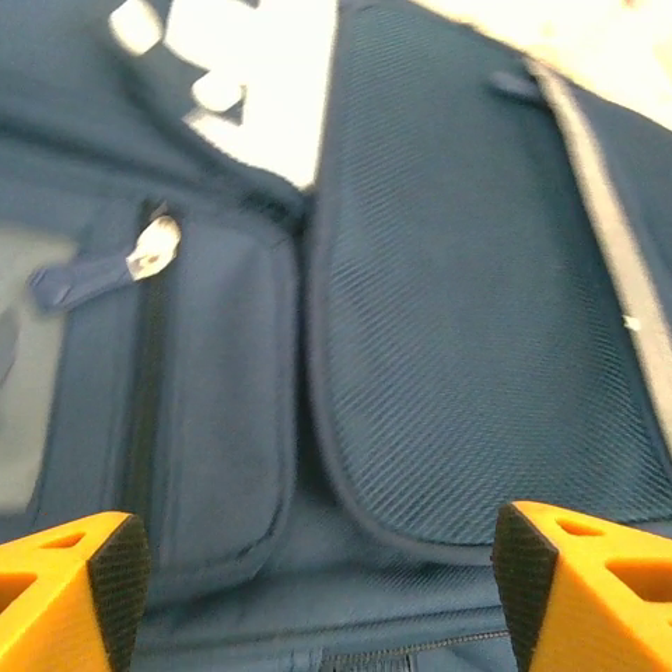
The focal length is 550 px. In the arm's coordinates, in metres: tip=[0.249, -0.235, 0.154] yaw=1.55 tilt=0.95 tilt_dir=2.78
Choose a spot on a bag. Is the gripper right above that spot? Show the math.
Bag: pixel (527, 332)
Going straight down, the gripper lands at: (222, 545)
Gap right in the picture ~ 0.101 m
Gap up in the picture ~ 0.072 m
Picture right, in the arm's axes = (cos(yaw), sin(yaw)) = (cos(1.55), sin(1.55)) = (0.021, 1.000)
Picture up, in the arm's axes = (-sin(yaw), cos(yaw)) = (-1.000, 0.021)
Move = gap right * picture right + gap up * picture up = 0.101 * (0.021, 1.000) + 0.072 * (-1.000, 0.021) = (-0.070, 0.103) m
Goal = tip + move = (0.249, -0.235) + (-0.070, 0.103) = (0.179, -0.132) m
Length of the move = sqrt((-0.070)**2 + 0.103**2) = 0.125 m
Lined up (within 0.02 m)? 0.125 >= 0.02, so no
